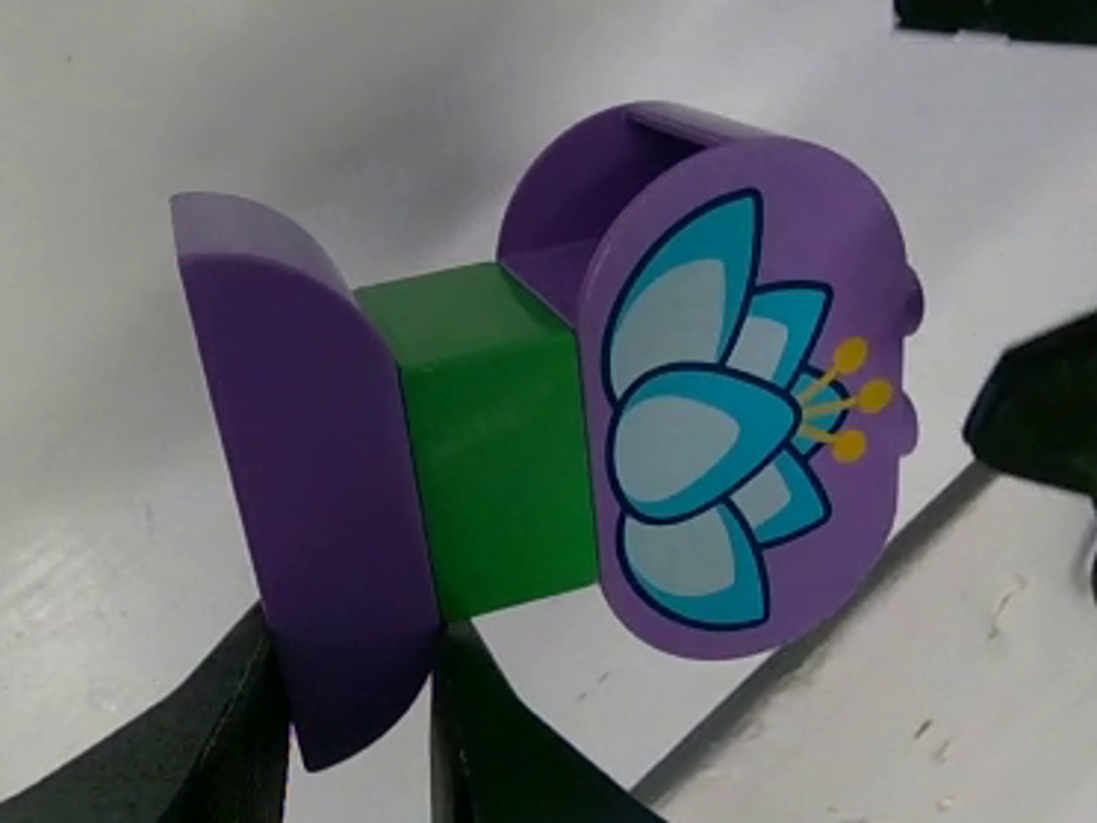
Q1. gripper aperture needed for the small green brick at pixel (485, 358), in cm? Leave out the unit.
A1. 2

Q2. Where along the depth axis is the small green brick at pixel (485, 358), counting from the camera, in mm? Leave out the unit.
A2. 115

